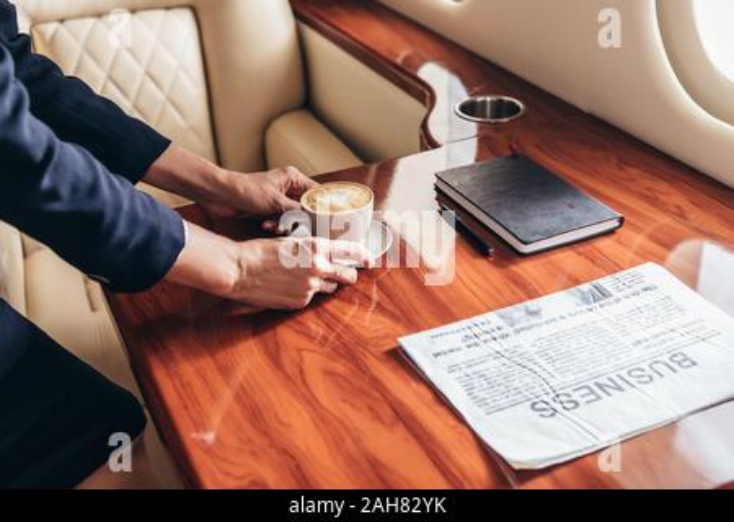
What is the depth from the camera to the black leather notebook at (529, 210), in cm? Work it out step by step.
Opposite edges: (435, 174), (622, 220)
True span across the line of sight ≈ 27.8 cm
Span in pixels = √((622 − 435)² + (220 − 174)²) = 193 px
Focal length ≈ 770 px
Distance from the camera = focal length × true span ÷ span in pixels = 770 × 27.8 ÷ 193 = 110.9 cm
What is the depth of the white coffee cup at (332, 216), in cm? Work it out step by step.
Opposite edges: (299, 203), (374, 203)
True span across the line of sight ≈ 10.2 cm
Span in pixels = 374 − 299 = 75 px
Distance from the camera = focal length × true span ÷ span in pixels = 770 × 10.2 ÷ 75 = 104.7 cm
